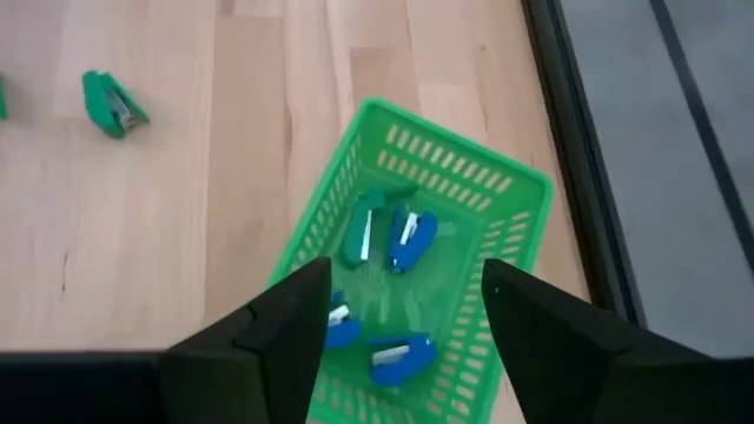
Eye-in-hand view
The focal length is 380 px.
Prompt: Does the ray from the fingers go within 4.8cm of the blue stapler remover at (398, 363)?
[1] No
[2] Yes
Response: [1]

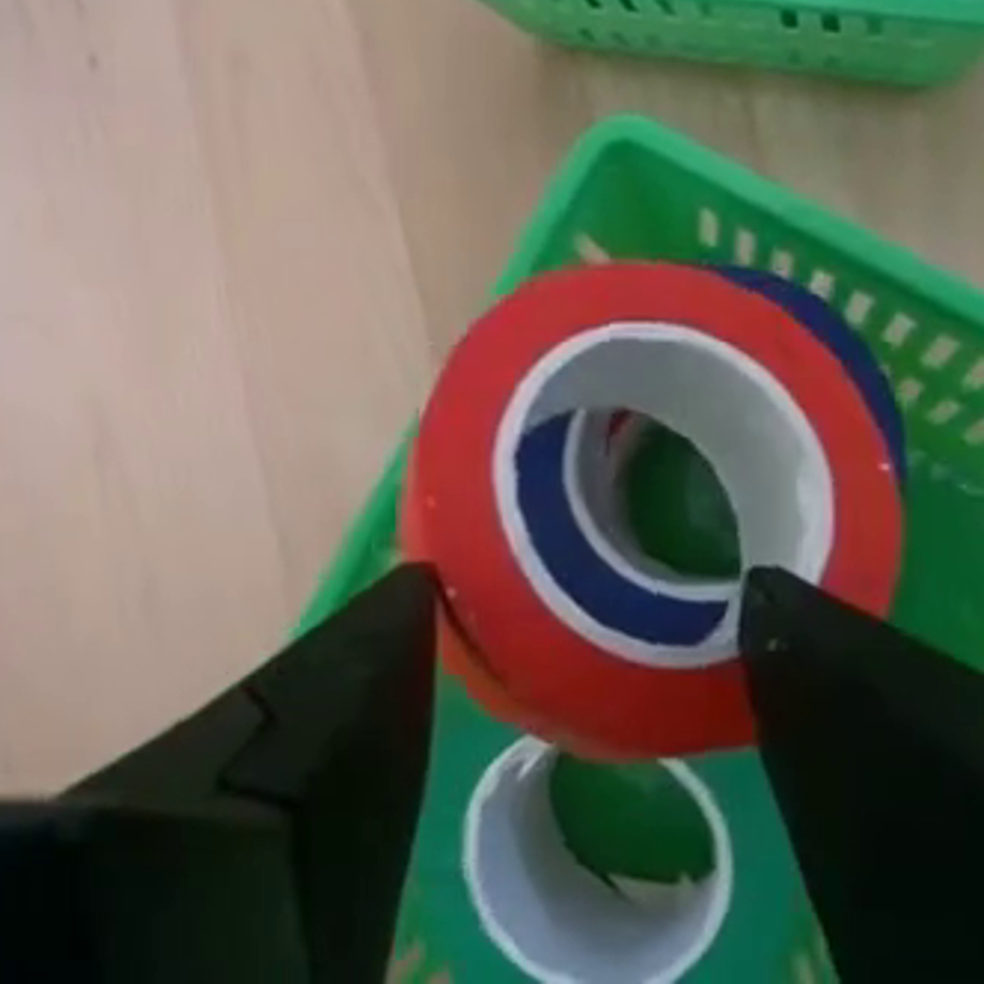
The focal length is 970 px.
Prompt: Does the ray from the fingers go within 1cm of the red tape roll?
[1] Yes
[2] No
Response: [2]

